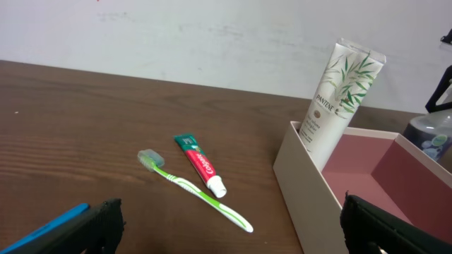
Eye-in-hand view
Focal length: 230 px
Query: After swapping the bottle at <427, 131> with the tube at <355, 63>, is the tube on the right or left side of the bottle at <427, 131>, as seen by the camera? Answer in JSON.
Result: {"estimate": "right"}
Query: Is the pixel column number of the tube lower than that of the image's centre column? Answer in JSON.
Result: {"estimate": "no"}
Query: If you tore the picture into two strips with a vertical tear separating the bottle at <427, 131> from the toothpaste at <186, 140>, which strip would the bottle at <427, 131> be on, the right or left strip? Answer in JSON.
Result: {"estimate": "right"}
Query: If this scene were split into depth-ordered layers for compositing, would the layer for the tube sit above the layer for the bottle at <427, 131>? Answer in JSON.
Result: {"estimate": "yes"}
